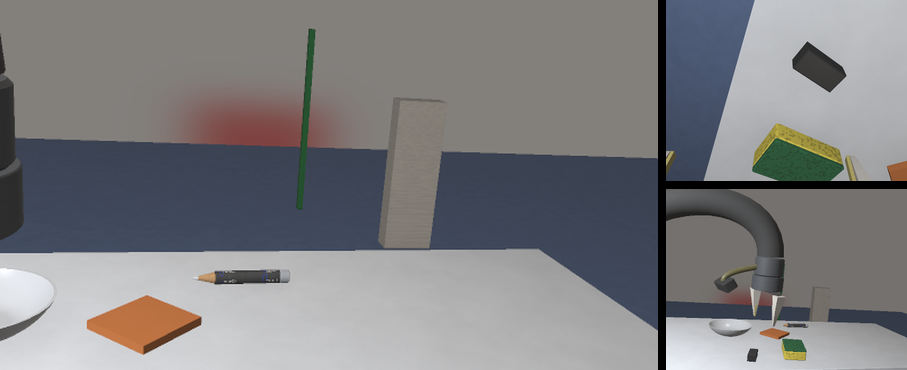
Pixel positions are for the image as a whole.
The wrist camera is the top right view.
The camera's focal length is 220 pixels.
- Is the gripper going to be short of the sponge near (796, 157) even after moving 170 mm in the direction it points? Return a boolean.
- false
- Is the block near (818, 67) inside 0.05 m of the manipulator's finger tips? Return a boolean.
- false
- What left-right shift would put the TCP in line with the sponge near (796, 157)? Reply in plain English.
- The horizontal offset in the image from the tool tip to the sponge near (796, 157) is 0.9 in to the right.
